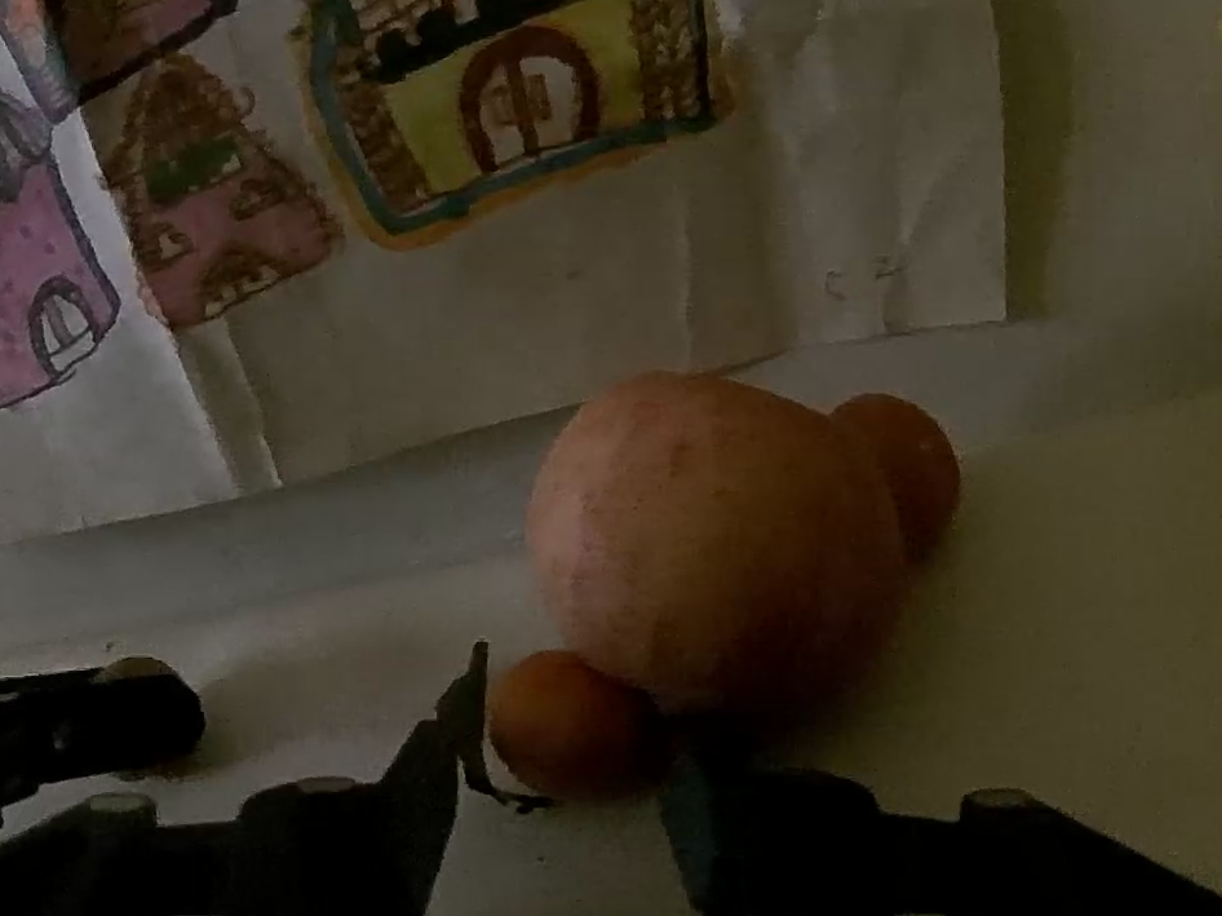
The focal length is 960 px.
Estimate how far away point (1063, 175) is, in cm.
18.4
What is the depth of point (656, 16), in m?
0.167
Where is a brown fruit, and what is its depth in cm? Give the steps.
Location: (570, 733)
Opposite edges: (542, 792), (607, 679)
Apparent size = sqrt((607 - 542)^2 + (792 - 679)^2) = 130 px
Real size ≈ 2.3 cm
Distance = focal length * real size / apparent size = 960 * 2.3 / 130 = 17.0 cm
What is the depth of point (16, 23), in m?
0.163
